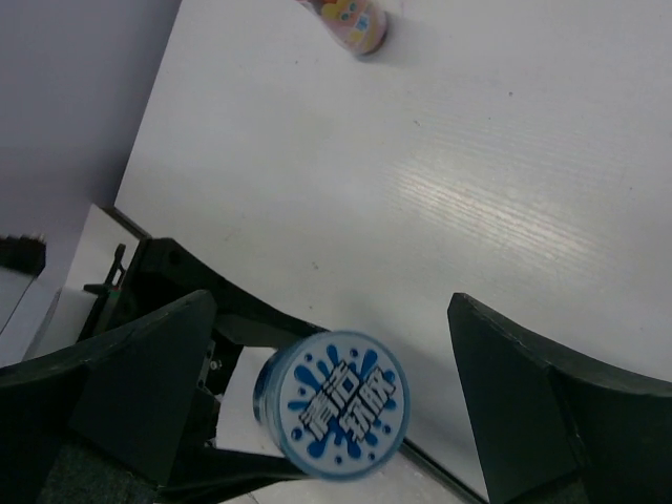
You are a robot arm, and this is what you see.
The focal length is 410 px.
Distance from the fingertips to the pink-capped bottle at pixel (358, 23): 29 cm.
